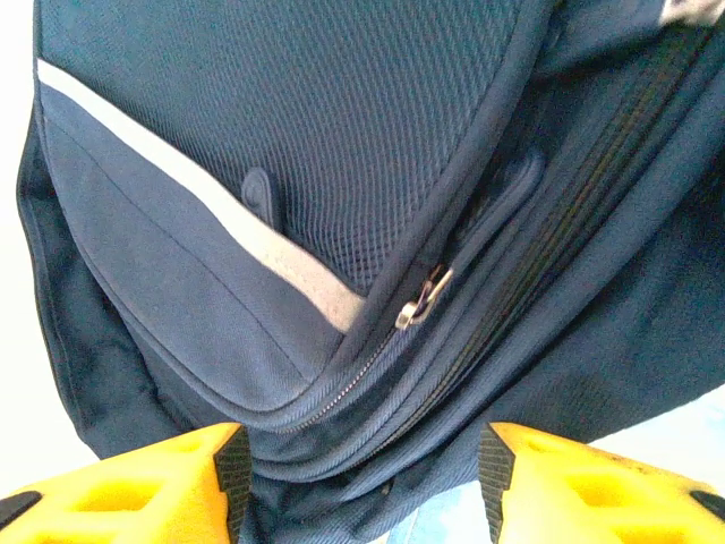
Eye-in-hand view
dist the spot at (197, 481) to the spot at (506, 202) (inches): 3.0
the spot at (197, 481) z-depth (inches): 2.7
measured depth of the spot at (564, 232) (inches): 3.5
